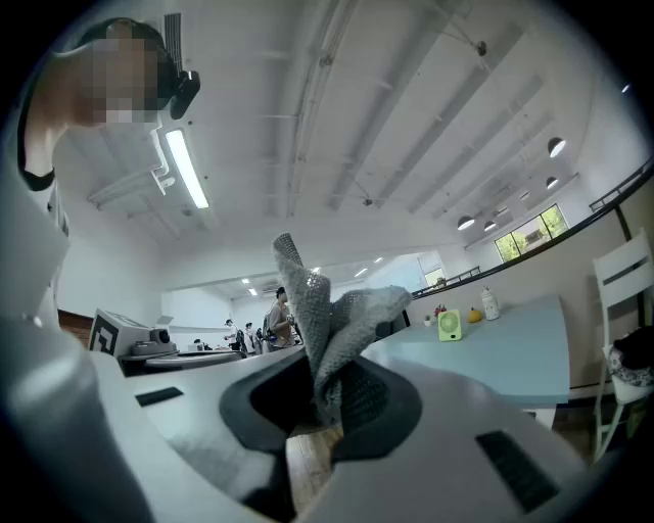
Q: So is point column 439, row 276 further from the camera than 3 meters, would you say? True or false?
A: True.
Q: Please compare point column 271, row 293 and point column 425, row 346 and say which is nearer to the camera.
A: Point column 425, row 346.
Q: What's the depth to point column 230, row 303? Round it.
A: 5.9 meters.
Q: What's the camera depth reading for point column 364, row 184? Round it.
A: 3.4 meters.
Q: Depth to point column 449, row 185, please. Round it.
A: 3.5 meters.
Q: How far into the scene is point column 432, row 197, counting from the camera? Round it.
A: 4.0 meters.
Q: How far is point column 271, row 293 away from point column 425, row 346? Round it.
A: 6.5 meters.
